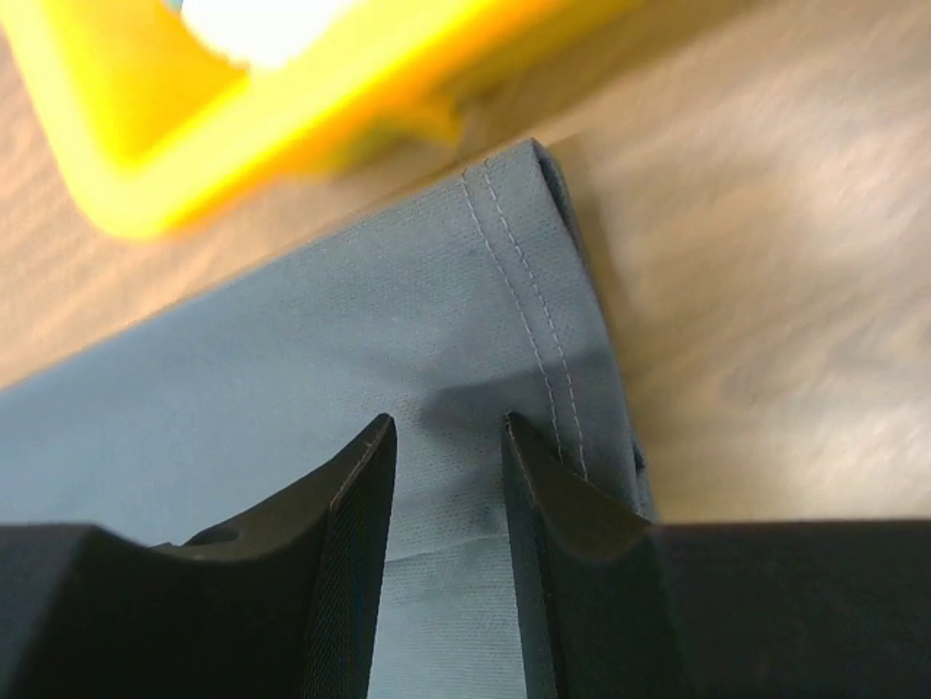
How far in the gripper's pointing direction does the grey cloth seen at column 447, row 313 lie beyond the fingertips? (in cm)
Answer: about 2.3 centimeters
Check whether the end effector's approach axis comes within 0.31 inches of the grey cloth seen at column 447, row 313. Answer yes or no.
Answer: no
